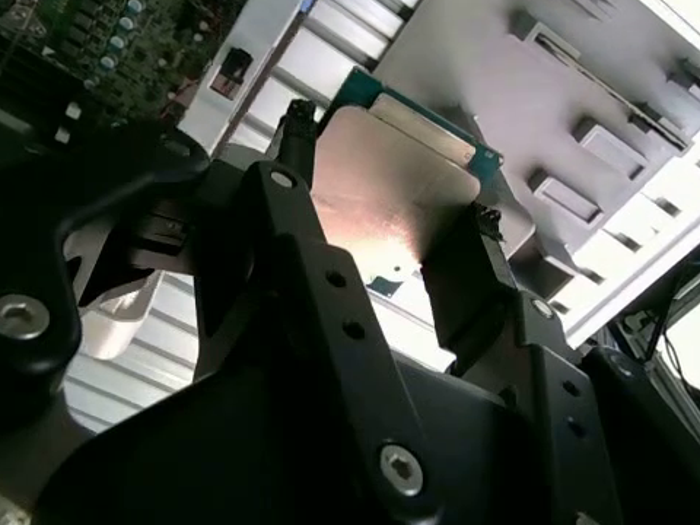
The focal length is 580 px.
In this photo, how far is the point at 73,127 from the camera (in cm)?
36.7

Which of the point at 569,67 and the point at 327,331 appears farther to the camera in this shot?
the point at 569,67

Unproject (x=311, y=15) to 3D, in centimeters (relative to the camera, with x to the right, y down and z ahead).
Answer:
(-2.5, -15.9, 36.3)

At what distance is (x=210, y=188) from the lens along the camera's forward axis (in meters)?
0.11

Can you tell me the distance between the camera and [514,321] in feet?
0.38

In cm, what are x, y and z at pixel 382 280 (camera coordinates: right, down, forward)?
(0.9, 0.5, 16.5)

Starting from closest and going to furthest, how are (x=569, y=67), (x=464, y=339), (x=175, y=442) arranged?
(x=175, y=442) < (x=464, y=339) < (x=569, y=67)

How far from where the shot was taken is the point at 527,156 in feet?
1.36

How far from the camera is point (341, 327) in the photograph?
78 mm

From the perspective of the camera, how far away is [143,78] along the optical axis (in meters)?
0.36

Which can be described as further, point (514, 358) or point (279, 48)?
point (279, 48)

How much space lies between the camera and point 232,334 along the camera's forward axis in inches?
3.73

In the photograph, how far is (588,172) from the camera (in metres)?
0.42

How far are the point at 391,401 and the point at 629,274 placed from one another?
0.47 meters

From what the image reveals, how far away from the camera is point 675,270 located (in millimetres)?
1350

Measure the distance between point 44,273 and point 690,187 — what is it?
478mm

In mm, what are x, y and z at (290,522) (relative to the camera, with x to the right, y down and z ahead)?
(-6, 27, 62)

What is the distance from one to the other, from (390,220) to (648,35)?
0.32m

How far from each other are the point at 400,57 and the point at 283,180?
0.29 metres

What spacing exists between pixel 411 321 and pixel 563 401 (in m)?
0.42

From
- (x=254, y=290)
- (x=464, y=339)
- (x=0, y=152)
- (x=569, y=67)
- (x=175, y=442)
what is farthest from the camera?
(x=569, y=67)

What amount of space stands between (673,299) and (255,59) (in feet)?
4.31

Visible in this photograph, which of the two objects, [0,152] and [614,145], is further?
[614,145]
